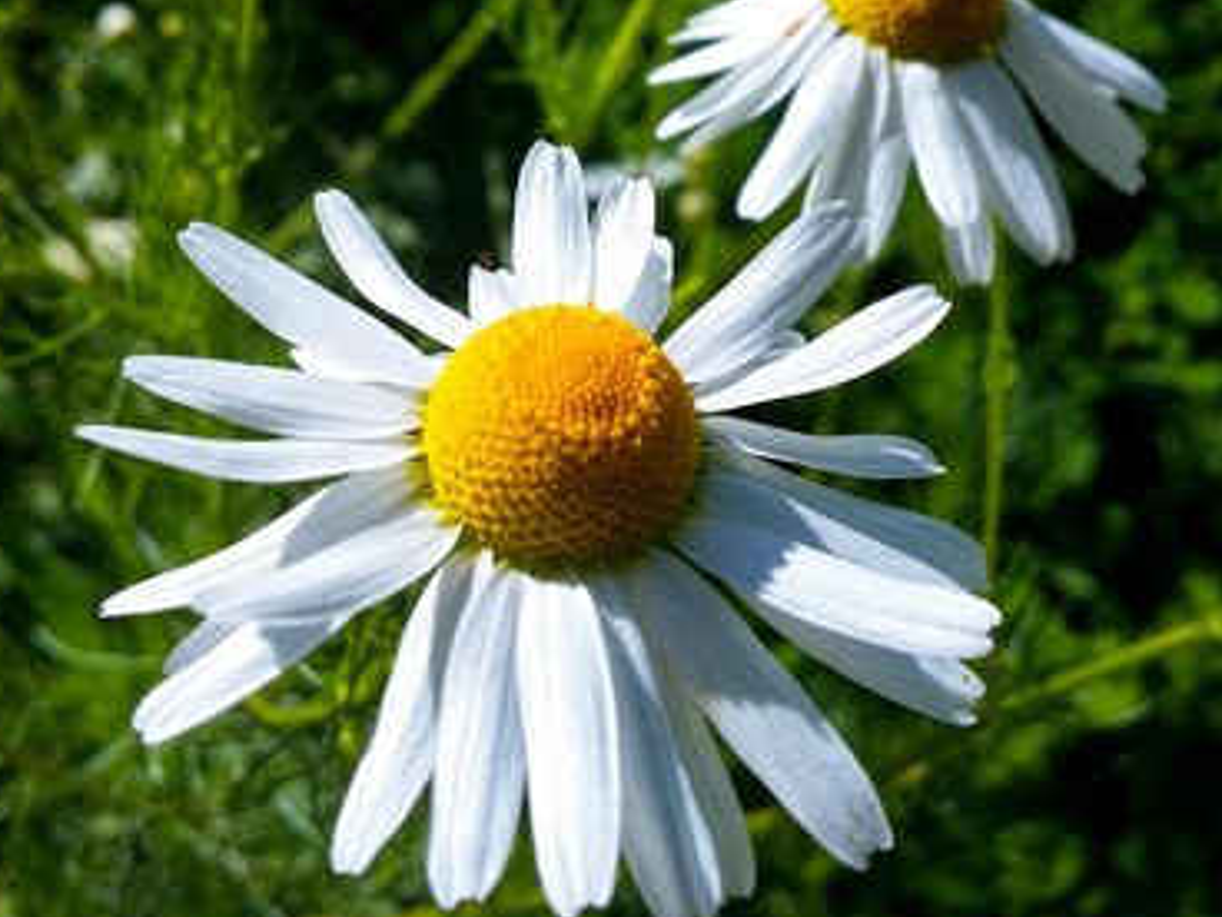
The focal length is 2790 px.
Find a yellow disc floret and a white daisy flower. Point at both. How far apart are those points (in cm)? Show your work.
Yellow disc floret: at (562, 436), depth ≈ 14.2 cm
White daisy flower: at (569, 543), depth ≈ 14.3 cm
Difference across the image ≈ 0.6 cm
Depth difference = 14.3 − 14.2 = 0.1 cm
Distance = √(difference across the image² + depth difference²) = √(0.6² + 0.1²) = 0.6 cm
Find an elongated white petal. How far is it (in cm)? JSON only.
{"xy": [569, 742], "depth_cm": 13.6}
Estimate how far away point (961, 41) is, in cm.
19.1
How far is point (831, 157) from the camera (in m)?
0.189
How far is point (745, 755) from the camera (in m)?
0.139
